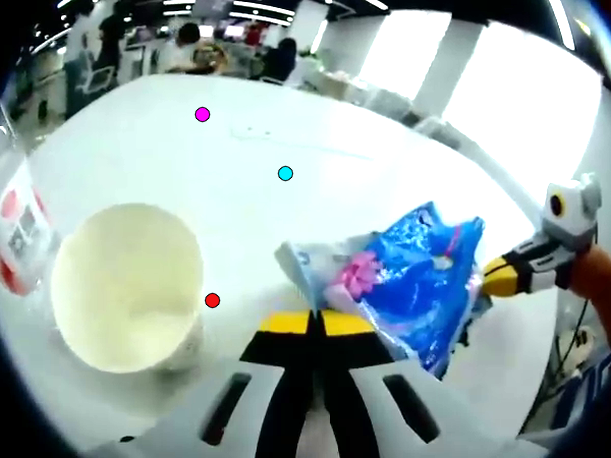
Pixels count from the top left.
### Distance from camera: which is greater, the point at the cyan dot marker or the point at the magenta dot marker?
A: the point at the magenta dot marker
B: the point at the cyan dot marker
A

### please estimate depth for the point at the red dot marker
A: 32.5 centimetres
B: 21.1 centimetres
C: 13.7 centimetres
C

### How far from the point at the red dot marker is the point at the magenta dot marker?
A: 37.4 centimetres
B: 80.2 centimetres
A

